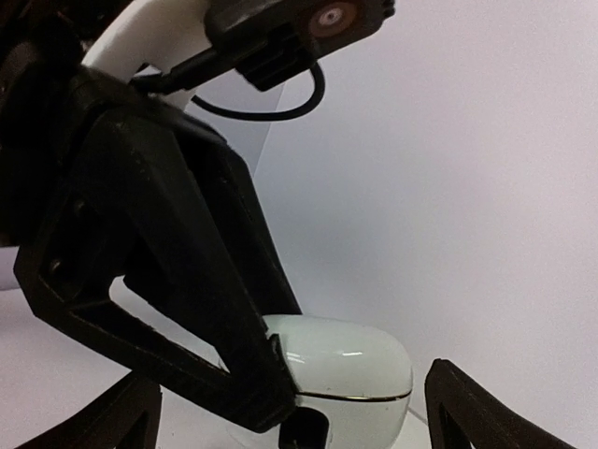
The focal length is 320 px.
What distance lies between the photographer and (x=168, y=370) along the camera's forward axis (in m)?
0.070

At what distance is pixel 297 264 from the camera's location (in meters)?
0.647

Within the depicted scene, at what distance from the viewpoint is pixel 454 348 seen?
450 millimetres

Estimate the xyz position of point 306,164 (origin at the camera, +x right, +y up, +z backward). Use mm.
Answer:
(26, 118, -614)

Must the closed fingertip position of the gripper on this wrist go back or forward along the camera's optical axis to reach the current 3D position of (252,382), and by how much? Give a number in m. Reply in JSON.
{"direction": "back", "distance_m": 0.026}

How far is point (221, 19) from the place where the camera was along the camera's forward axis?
0.234 feet

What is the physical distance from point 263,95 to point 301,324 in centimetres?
61.1

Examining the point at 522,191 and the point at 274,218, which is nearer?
the point at 522,191

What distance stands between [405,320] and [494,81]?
1.338 ft

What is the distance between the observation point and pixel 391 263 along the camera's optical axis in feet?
1.693

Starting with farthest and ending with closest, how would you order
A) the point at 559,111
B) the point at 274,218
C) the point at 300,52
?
the point at 274,218, the point at 559,111, the point at 300,52

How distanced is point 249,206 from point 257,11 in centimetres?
6.3

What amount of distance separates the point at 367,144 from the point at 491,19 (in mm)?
305

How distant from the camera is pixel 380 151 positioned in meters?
0.513

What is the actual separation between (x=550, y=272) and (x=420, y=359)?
26.1 cm

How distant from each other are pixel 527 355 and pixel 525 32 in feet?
1.600

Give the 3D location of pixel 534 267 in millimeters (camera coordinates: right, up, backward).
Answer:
(347, -60, -367)

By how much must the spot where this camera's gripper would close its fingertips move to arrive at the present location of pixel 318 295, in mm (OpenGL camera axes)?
(51, -85, -525)

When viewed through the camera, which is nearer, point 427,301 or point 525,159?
point 525,159

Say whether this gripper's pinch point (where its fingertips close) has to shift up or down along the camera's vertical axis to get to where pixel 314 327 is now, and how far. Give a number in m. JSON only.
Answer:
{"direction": "up", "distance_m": 0.025}

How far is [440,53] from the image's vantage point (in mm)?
425

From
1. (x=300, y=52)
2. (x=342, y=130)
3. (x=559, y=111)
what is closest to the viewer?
(x=300, y=52)

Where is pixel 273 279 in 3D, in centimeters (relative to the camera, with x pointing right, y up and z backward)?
(-0.6, -1.8, -10.5)

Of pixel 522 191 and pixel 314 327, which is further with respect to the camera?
pixel 522 191

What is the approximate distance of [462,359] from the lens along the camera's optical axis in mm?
442

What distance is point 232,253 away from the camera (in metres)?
0.106

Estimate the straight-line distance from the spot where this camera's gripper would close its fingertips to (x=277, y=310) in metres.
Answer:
0.027
